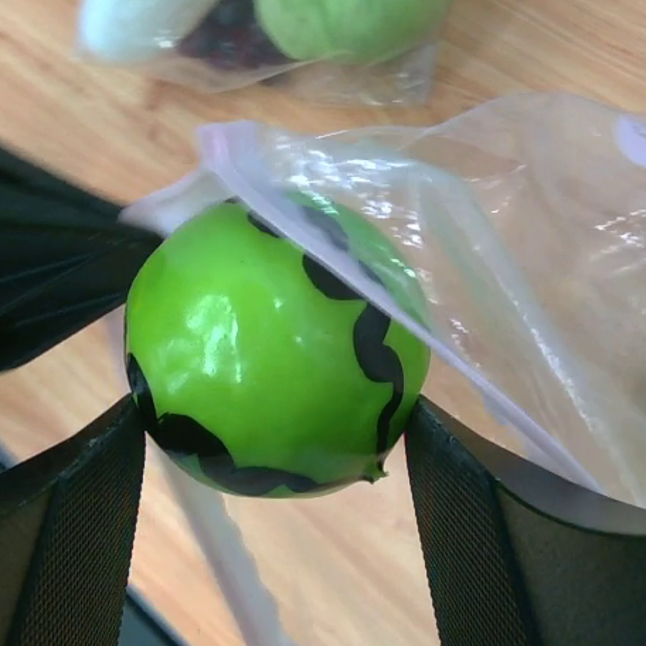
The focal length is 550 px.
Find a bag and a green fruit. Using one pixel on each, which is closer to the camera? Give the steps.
Bag: pixel (336, 50), depth ≈ 27.0 cm
Green fruit: pixel (276, 384), depth ≈ 11.1 cm
Compare the depths: 11.1 < 27.0
Answer: green fruit
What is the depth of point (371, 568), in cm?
32.4
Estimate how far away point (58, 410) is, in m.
0.399
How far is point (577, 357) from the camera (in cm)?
28.9
